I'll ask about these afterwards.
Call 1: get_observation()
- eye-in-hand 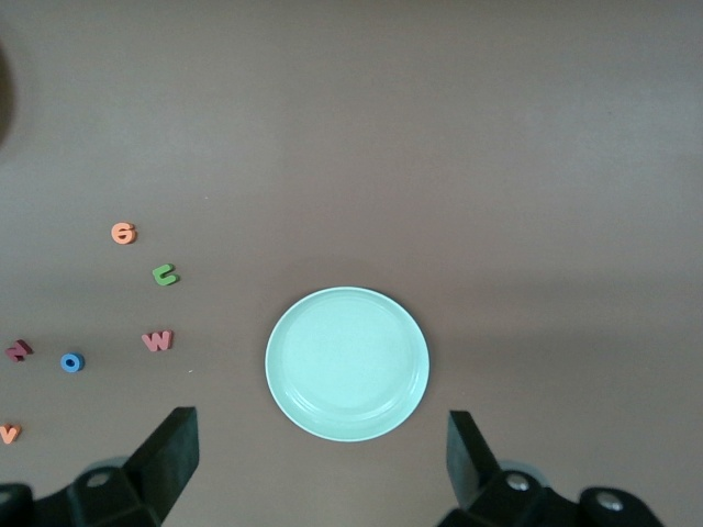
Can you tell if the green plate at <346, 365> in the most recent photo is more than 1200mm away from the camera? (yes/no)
no
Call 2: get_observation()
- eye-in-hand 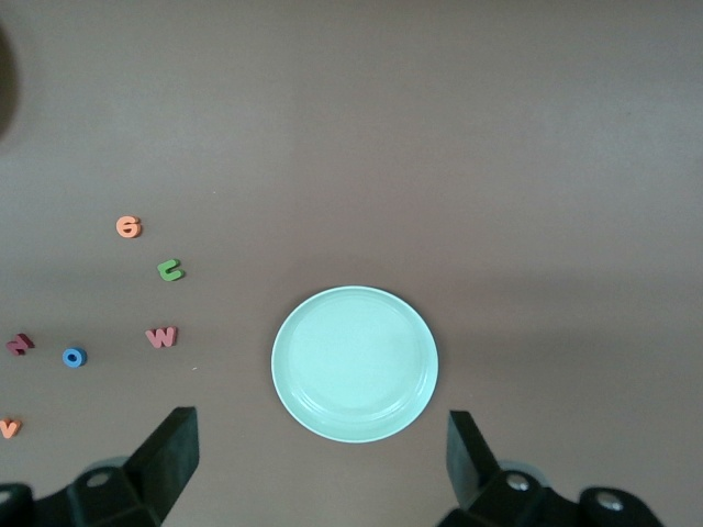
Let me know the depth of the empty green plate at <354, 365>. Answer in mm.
Depth: 524mm.
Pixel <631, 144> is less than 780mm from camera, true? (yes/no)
yes
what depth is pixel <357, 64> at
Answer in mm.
It's 468mm away.
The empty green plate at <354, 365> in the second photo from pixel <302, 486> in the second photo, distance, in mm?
Approximately 189mm.
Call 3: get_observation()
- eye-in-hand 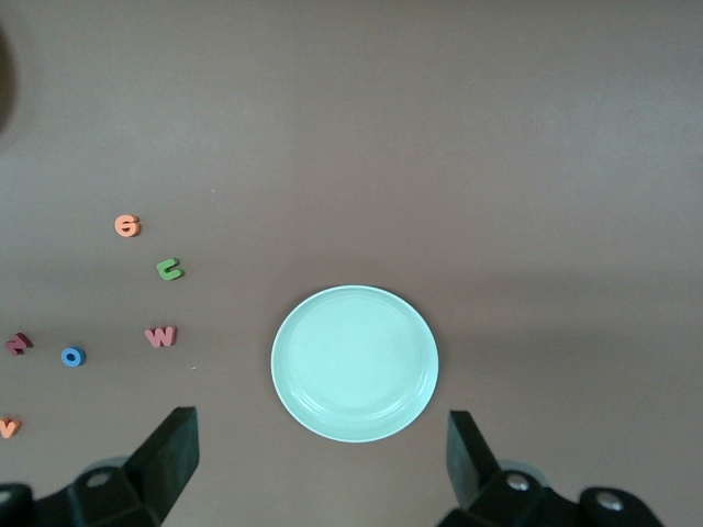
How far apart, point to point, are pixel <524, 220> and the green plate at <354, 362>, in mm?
Looks like 263mm.
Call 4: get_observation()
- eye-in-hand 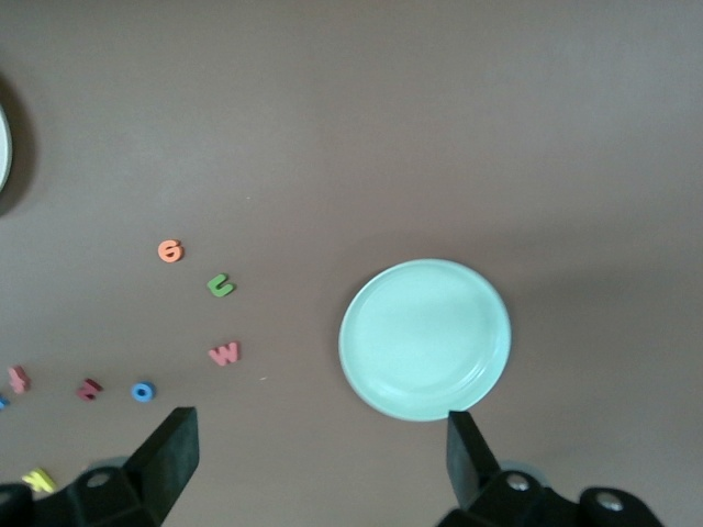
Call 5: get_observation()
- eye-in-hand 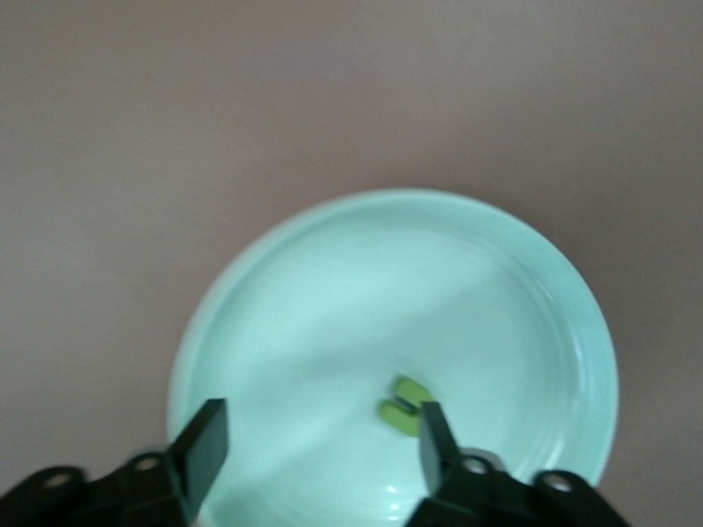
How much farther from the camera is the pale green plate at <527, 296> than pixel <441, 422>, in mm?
by 67mm
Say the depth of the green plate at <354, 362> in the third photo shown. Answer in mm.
521mm.
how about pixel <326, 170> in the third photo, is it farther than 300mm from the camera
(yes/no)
yes
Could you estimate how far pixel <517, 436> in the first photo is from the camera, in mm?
Pixel <517, 436> in the first photo sits about 545mm away.
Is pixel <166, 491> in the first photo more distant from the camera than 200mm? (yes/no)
no
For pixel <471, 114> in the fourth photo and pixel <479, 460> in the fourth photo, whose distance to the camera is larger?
Pixel <471, 114> in the fourth photo is further away.
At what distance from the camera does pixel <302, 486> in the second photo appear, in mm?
Its depth is about 562mm.
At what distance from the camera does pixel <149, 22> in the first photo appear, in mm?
Somewhere near 478mm.
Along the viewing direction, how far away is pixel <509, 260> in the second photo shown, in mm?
Around 500mm.
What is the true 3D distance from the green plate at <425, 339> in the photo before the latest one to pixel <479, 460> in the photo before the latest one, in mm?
approx 404mm
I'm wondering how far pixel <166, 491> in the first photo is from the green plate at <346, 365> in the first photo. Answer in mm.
I'd say 415mm.
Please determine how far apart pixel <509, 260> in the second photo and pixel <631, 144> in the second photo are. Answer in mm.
Around 185mm.
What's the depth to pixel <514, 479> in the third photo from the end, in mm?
104mm or so.
